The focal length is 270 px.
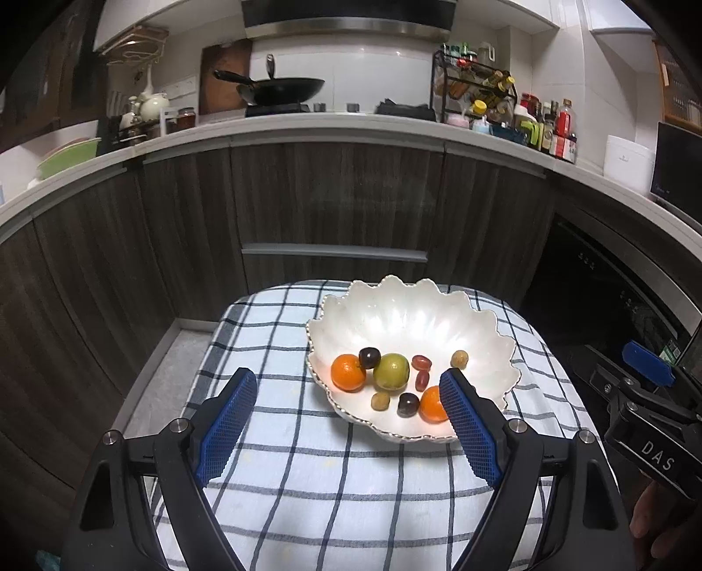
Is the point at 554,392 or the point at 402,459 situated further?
the point at 554,392

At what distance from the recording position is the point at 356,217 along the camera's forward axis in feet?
2.435

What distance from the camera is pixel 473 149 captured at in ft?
1.961

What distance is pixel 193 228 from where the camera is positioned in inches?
29.81

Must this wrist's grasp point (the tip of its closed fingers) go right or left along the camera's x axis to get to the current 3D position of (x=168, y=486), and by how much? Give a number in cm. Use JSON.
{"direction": "left", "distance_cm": 4.5}

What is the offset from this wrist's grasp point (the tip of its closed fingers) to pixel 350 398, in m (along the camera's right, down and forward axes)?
(0.003, 0.087, 0.184)

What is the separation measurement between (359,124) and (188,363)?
101.3 cm

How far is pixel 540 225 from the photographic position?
2.296 ft

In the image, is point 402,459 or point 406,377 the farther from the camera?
point 406,377

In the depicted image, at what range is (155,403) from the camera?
0.738 meters

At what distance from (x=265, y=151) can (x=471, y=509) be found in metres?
0.837

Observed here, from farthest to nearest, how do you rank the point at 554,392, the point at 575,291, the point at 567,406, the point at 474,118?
the point at 474,118, the point at 575,291, the point at 554,392, the point at 567,406

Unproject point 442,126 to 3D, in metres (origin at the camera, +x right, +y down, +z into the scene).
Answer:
(0.239, -0.436, 0.551)

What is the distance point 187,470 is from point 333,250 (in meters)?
0.775

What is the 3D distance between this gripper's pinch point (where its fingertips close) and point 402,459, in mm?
206

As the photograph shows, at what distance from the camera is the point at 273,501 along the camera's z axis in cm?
21.1

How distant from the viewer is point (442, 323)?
0.421m

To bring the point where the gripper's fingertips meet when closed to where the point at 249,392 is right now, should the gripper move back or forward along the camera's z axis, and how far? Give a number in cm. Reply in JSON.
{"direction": "back", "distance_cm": 2.9}

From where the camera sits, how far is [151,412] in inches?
27.72

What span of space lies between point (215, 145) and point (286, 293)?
507mm

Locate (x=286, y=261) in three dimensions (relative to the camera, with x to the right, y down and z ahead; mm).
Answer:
(-195, -118, 830)

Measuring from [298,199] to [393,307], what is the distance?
0.455 metres

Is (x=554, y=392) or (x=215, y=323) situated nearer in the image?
(x=554, y=392)

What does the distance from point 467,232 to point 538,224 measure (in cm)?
27.3

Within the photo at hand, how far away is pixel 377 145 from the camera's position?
61.7 cm

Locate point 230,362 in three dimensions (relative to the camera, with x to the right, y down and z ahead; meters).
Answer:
(-0.171, 0.091, 0.357)

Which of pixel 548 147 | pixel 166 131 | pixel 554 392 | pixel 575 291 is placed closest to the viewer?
pixel 554 392
